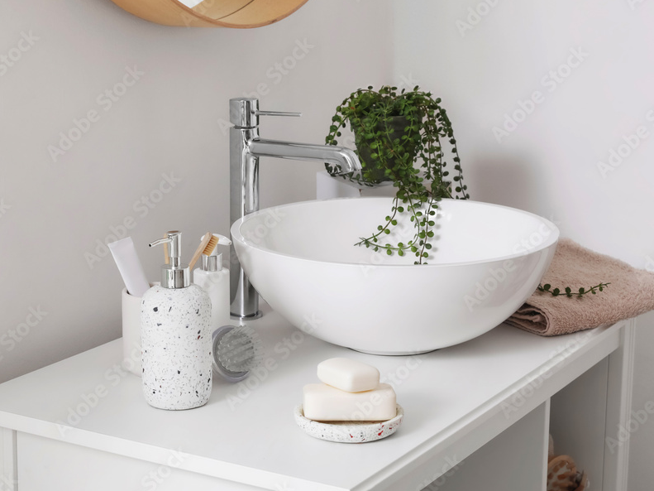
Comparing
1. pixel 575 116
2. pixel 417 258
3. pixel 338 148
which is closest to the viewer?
pixel 338 148

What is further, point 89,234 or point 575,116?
point 575,116

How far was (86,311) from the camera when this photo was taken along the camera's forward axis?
3.40 ft

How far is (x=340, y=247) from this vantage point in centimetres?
121

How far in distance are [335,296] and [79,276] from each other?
1.19 feet

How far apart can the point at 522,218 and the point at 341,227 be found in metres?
0.28

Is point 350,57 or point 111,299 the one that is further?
point 350,57

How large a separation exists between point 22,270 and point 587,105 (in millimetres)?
1096

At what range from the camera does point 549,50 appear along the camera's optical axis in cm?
154

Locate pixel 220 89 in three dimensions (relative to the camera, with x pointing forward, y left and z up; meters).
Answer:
(1.23, 0.17, 0.25)

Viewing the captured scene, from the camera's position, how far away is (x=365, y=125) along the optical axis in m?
1.26

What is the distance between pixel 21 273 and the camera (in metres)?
0.93

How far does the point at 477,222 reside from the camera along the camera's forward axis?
1.19 metres

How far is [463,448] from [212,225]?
0.60m

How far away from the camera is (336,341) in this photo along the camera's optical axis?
0.95 meters

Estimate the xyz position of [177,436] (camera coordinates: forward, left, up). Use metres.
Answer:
(0.75, 0.15, -0.19)

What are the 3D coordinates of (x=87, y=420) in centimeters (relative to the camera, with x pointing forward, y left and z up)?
(79, 25, -18)

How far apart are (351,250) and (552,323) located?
329 millimetres

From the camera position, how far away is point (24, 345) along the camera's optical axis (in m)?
0.95

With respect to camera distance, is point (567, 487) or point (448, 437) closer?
point (448, 437)

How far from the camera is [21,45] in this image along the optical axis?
90 cm

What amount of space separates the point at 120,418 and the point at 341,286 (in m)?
0.28

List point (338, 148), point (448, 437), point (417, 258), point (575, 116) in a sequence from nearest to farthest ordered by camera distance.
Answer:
1. point (448, 437)
2. point (338, 148)
3. point (417, 258)
4. point (575, 116)
